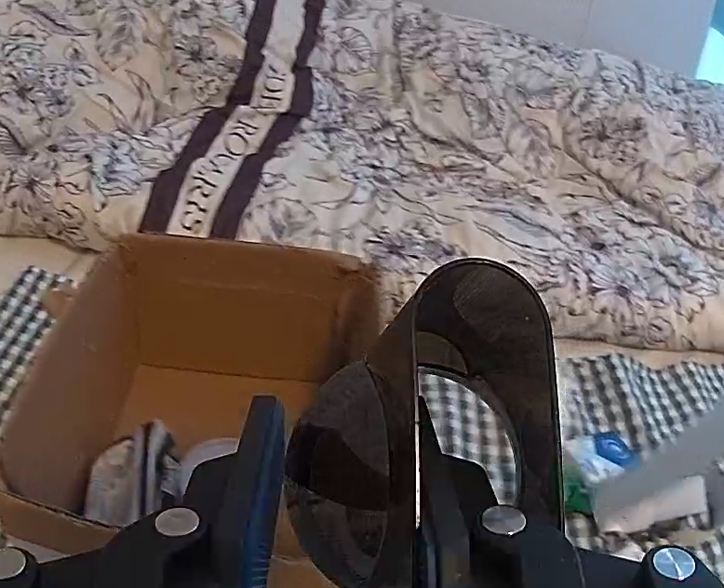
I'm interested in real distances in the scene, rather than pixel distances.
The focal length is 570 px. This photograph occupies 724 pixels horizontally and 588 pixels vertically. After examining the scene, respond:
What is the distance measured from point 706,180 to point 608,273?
30.1 centimetres

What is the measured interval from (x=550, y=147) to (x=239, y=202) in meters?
0.481

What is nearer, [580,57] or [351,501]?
[351,501]

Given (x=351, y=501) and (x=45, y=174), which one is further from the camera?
(x=45, y=174)

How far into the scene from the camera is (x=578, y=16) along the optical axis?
1123 millimetres

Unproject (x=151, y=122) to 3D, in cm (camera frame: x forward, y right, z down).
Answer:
(72.8, -28.9, -23.5)

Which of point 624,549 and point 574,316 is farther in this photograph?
point 574,316

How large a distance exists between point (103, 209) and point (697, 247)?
75.2 centimetres

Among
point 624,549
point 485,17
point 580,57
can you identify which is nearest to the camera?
point 624,549

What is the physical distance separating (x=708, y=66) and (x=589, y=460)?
1267 mm

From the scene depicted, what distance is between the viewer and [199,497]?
8.6 centimetres

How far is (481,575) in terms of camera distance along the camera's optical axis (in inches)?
2.81

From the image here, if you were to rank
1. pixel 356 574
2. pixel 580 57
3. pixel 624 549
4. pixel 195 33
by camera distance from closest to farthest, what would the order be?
1. pixel 356 574
2. pixel 624 549
3. pixel 195 33
4. pixel 580 57

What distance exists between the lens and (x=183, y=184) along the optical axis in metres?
0.636

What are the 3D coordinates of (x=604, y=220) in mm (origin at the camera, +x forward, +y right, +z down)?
(710, 323, -95)

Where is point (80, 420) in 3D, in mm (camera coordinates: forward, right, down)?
(371, -201, 93)

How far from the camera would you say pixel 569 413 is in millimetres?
530

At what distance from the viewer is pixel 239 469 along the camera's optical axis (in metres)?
0.090

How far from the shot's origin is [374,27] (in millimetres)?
906

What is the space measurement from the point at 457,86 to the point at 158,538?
864 millimetres

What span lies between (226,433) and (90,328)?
0.478 feet

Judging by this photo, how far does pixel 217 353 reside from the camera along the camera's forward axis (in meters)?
0.500

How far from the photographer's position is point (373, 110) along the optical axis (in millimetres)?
853
